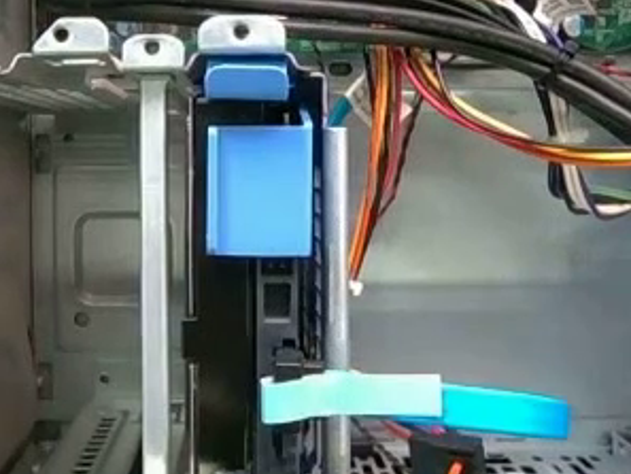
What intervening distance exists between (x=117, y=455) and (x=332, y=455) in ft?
0.355

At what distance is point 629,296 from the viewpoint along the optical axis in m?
0.341

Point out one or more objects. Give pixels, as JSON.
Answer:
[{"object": "light-blue data cable", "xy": [417, 402]}]

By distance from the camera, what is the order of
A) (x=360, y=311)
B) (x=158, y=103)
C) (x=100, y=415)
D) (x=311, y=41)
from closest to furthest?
(x=158, y=103), (x=311, y=41), (x=100, y=415), (x=360, y=311)

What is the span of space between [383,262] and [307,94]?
0.158 m

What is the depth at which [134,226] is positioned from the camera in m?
0.318

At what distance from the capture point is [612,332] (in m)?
0.341

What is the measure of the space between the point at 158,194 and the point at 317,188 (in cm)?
3.4

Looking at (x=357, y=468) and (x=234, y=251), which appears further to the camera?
(x=357, y=468)

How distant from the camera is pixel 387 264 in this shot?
33.1 centimetres

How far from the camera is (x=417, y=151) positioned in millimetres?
329

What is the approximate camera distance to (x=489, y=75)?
32.6cm

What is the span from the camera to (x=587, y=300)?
0.340m

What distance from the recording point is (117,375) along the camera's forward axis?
321 millimetres

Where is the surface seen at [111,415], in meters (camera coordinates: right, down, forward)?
(-0.076, 0.066, 0.310)

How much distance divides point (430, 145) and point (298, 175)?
16.9 centimetres

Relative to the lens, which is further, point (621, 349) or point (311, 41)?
point (621, 349)

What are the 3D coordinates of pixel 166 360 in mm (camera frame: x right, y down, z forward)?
(-31, 25, 173)
